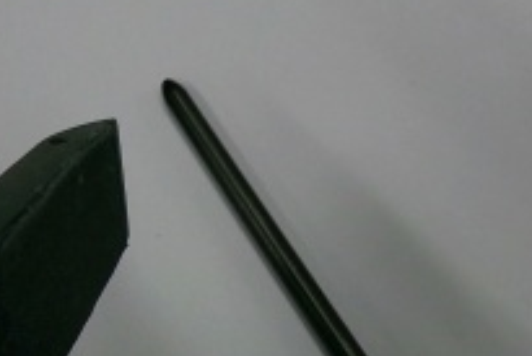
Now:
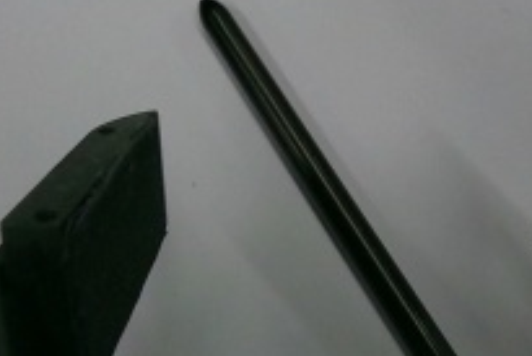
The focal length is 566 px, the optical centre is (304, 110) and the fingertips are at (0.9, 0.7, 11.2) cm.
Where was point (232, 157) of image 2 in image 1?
[192, 215]
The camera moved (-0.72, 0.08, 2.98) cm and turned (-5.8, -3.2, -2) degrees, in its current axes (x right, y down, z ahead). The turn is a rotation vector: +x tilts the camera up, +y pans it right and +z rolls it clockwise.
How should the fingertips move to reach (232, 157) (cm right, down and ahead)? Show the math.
Same point in image 1: (192, 215)
Lens distortion: small
Corrected for the turn = (192, 215) rotated by (5.8, 3.2, 2) degrees = (223, 153)
Shift in x = 223 - 232 = -9 px, too small to triangulate
Depth ~ 12.9 cm
Right of the camera = (x - centre x) * depth / focal length = (232 - 304) * 12.9 / 566 = -1.6 cm
Down from the camera = (y - centre y) * depth / focal length = (157 - 110) * 12.9 / 566 = 1.1 cm
Offset = (right, down, depth) - fingertips = (-1.6, 1.1, 12.9) - (0.9, 0.7, 11.2) = (-2.5, 0.4, 1.7) cm
Would closing now pinch that exact spot? maybe
